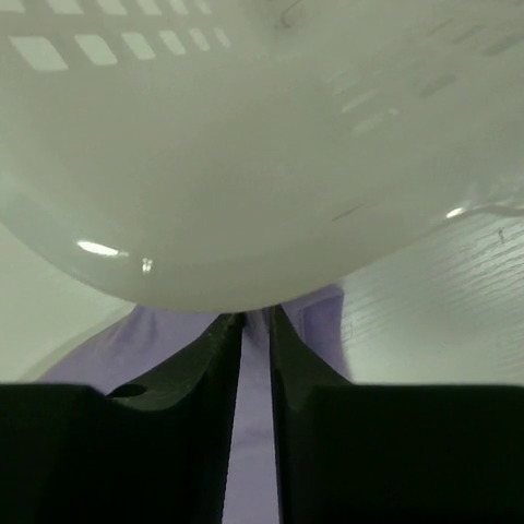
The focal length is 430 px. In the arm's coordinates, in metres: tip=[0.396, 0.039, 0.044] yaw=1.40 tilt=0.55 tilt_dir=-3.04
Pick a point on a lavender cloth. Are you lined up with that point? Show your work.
Lavender cloth: pixel (129, 348)
Going straight down, the gripper lands at: (270, 281)
Gap right in the image ~ -0.065 m
Gap up in the image ~ -0.037 m
Image right, in the arm's axes = (cos(yaw), sin(yaw)) = (cos(1.40), sin(1.40)) = (0.170, 0.985)
Image up, in the arm's axes = (-sin(yaw), cos(yaw)) = (-0.985, 0.170)
Move = gap right * image right + gap up * image up = -0.065 * (0.170, 0.985) + (-0.037) * (-0.985, 0.170) = (0.025, -0.070) m
New position = tip + move = (0.396, 0.039) + (0.025, -0.070) = (0.421, -0.031) m
Length of the move = sqrt(0.025**2 + (-0.070)**2) = 0.074 m
Lined up (within 0.02 m)? 0.074 >= 0.02, so no
